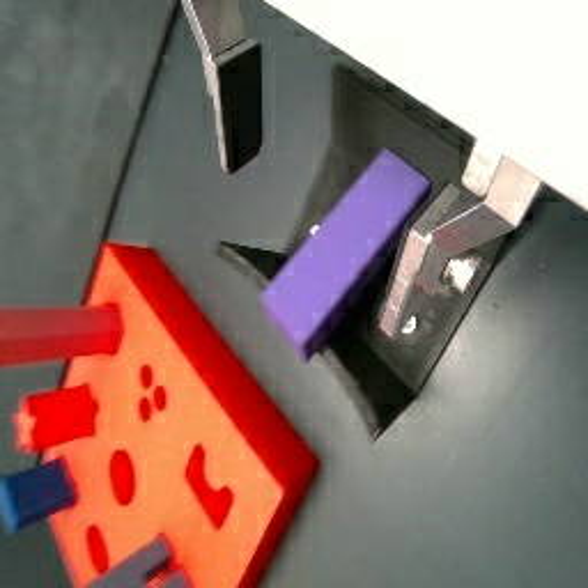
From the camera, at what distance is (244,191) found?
29.8 centimetres

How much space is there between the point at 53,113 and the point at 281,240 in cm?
25.6

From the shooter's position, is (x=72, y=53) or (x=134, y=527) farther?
(x=72, y=53)

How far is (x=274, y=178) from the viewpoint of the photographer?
0.282m

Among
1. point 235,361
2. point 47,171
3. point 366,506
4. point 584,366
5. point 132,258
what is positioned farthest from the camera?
point 47,171

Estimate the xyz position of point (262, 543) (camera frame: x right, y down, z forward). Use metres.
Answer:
(-0.016, 0.122, 0.236)

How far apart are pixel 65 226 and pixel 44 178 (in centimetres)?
4.1

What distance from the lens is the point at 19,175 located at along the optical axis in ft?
1.190

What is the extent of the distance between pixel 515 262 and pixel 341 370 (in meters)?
0.107

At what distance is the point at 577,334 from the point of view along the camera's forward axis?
181 millimetres

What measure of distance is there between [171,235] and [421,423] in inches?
9.98

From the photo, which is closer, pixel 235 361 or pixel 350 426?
pixel 350 426

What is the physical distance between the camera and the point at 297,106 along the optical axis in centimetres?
27.1

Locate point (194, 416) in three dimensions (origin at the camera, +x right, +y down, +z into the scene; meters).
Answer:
(-0.067, 0.065, 0.258)

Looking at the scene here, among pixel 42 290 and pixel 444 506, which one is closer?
pixel 444 506

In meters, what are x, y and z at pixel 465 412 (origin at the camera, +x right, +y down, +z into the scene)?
(0.104, 0.051, 0.209)

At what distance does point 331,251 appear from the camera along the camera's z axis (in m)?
0.190

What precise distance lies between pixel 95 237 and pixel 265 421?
26.7 cm

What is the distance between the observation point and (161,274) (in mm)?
334

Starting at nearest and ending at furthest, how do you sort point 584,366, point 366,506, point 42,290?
1. point 584,366
2. point 366,506
3. point 42,290

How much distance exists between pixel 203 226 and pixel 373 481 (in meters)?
0.210

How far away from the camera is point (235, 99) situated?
16.3 centimetres

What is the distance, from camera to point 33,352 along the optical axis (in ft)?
0.833
